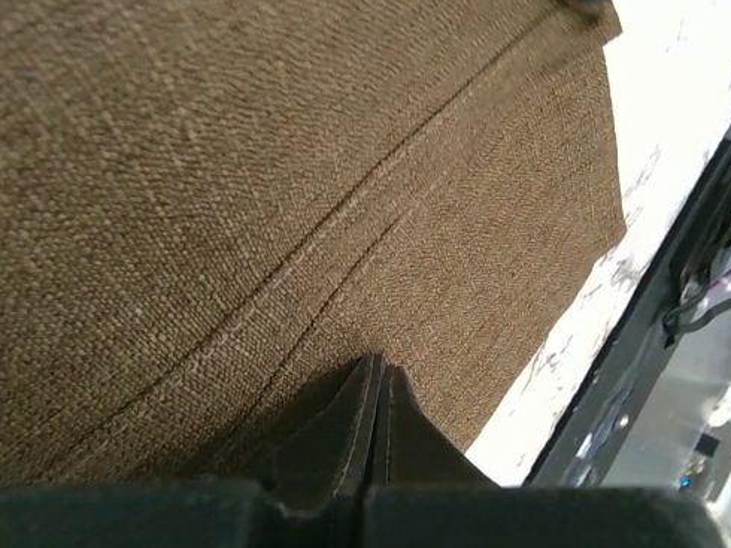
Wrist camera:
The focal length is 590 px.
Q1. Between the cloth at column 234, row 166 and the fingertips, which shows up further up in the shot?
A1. The cloth at column 234, row 166.

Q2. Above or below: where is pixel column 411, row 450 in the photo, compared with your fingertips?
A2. Below.

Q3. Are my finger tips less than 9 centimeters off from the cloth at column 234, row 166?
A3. Yes.

